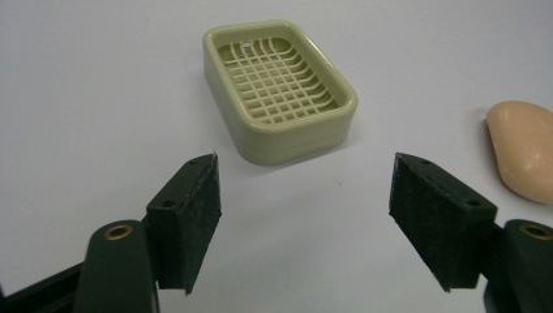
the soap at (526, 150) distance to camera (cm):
19.1
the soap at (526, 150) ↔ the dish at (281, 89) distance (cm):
17.6
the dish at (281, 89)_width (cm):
9.0
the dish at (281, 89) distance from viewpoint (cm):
21.9
